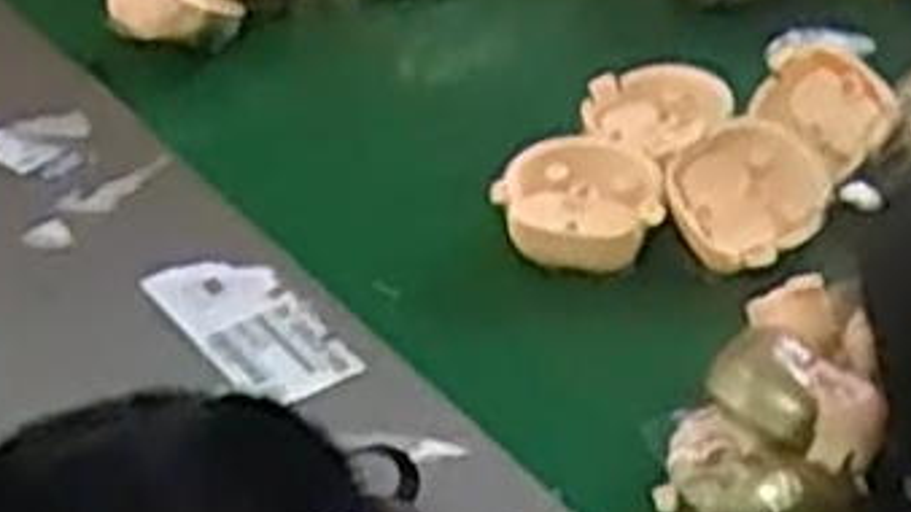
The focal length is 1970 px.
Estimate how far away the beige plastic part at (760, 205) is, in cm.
60.9
